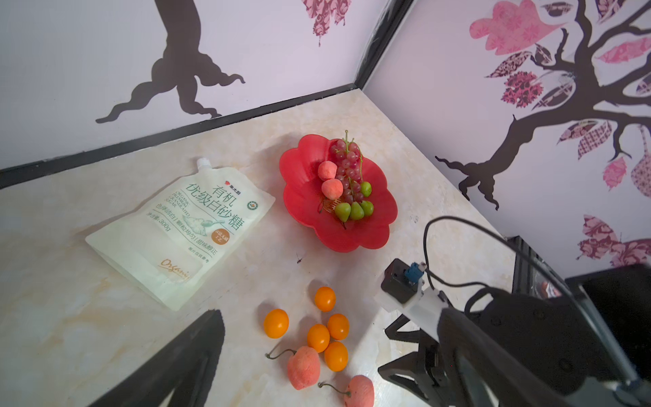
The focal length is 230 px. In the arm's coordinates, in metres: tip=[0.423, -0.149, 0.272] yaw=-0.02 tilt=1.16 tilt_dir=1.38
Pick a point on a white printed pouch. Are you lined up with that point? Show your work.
White printed pouch: pixel (183, 229)
Spot straight below the gripper: (248, 363)
Gap right in the picture ≈ -0.120 m
Gap up in the picture ≈ 0.143 m
Picture right, in the arm's axes = (cos(yaw), sin(yaw)) = (cos(-0.02), sin(-0.02)) = (1.000, -0.020)
Picture up, in the arm's axes = (-sin(yaw), cos(yaw)) = (0.020, 1.000)
Move = gap right * picture right + gap up * picture up = -0.120 * (1.000, -0.020) + 0.143 * (0.020, 1.000) = (-0.117, 0.145) m
Goal = tip + move = (0.423, -0.149) + (-0.117, 0.145) = (0.306, -0.004) m
Distance to move = sqrt((-0.117)^2 + 0.145^2) = 0.186 m
Lined up (within 0.02 m)? 0.186 >= 0.02, so no
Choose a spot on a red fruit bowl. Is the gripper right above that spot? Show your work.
Red fruit bowl: pixel (302, 197)
Spot straight below the gripper: (248, 363)
Gap right in the picture ≈ 0.052 m
Gap up in the picture ≈ 0.252 m
Picture right, in the arm's axes = (cos(yaw), sin(yaw)) = (cos(-0.02), sin(-0.02)) = (1.000, -0.020)
Picture up, in the arm's axes = (-sin(yaw), cos(yaw)) = (0.020, 1.000)
Move = gap right * picture right + gap up * picture up = 0.052 * (1.000, -0.020) + 0.252 * (0.020, 1.000) = (0.057, 0.251) m
Goal = tip + move = (0.423, -0.149) + (0.057, 0.251) = (0.480, 0.102) m
Distance to move = sqrt(0.057^2 + 0.251^2) = 0.257 m
Lined up (within 0.02 m)? 0.257 >= 0.02, so no
